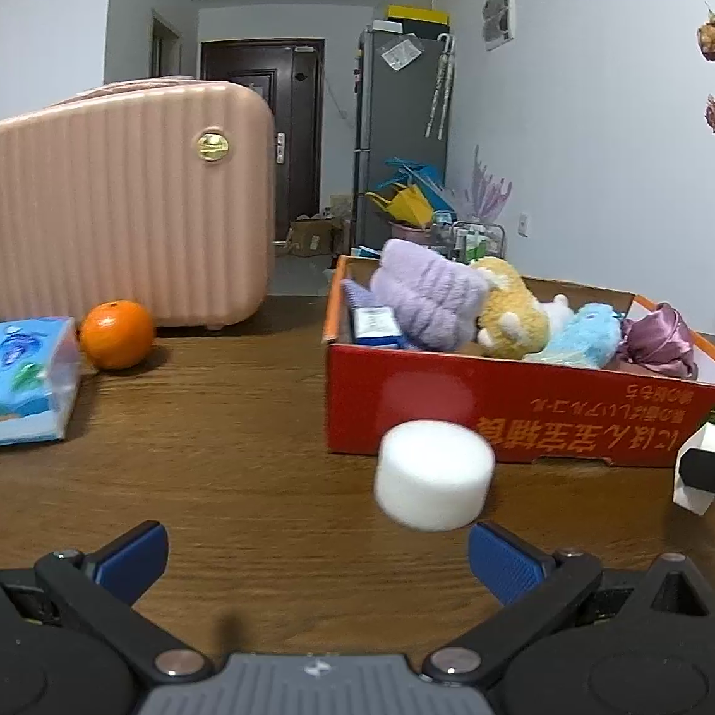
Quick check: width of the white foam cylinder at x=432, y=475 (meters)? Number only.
0.057

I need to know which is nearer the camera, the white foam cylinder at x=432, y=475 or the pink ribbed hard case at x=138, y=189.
white foam cylinder

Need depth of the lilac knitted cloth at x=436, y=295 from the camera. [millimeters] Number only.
278

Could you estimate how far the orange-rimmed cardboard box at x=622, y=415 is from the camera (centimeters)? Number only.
24.8

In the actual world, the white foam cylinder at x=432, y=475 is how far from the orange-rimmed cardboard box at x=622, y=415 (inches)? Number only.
5.5

